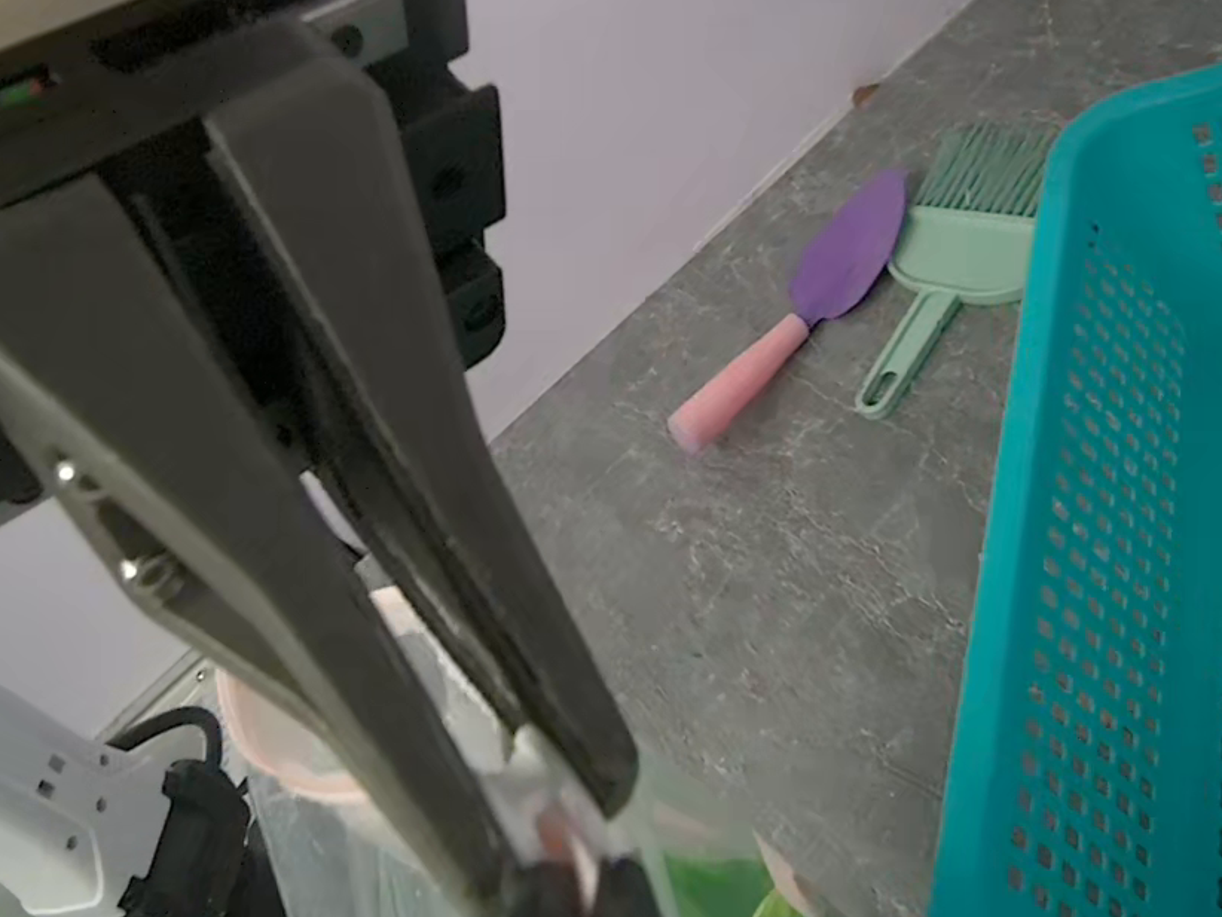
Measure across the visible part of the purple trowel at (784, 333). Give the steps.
True size ≈ 21.1 cm
Edge pixels: (686, 451), (908, 185)
Size in pixels = √((908 − 686)² + (451 − 185)²) = 346 px
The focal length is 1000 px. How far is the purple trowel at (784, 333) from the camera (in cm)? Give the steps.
Depth = focal length × true size / size in pixels = 1000 × 21.1 / 346 = 61.0 cm
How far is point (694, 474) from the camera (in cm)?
60.2
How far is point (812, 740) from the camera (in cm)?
45.5
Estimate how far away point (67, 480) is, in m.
0.105
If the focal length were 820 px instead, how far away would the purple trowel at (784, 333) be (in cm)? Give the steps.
Depth = focal length × true size / size in pixels = 820 × 21.1 / 346 = 50.0 cm
